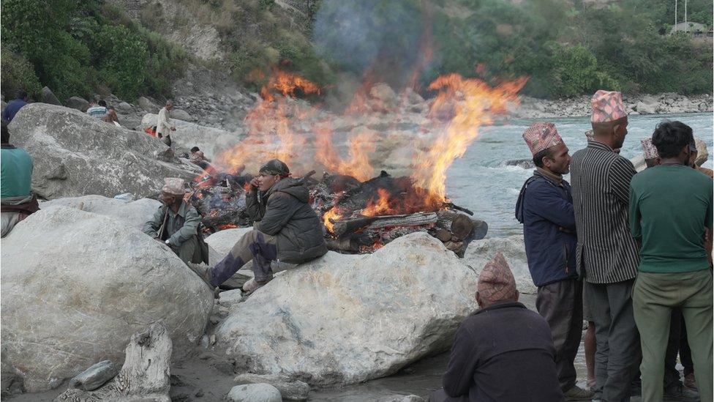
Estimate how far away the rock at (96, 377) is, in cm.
469.5
